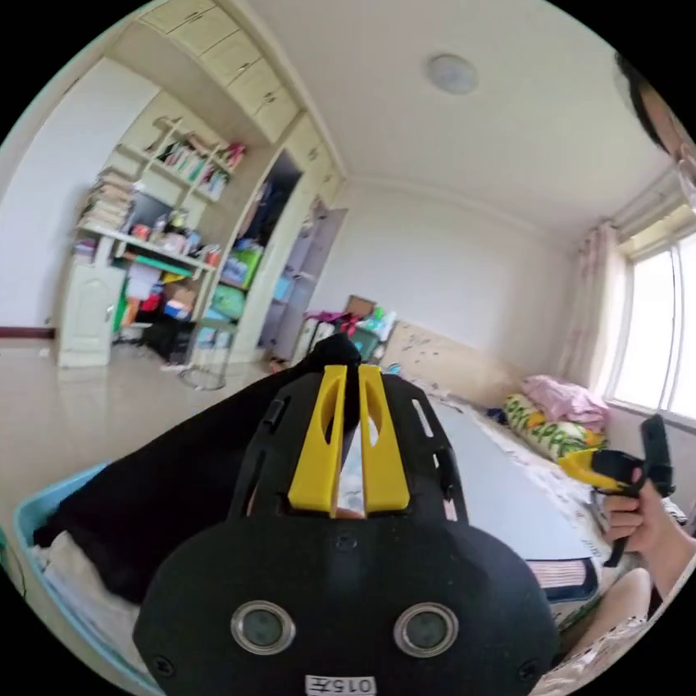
depth to the spot at pixel (257, 311) (meters) = 2.94
lens-to-spot at pixel (394, 453) distance (meters) = 0.07
the spot at pixel (334, 231) z distance from camera (meters) = 3.32
far object the spot at pixel (320, 319) vs the spot at pixel (229, 285) = spot at pixel (320, 319)
the spot at pixel (373, 328) observed depth (meters) = 2.85
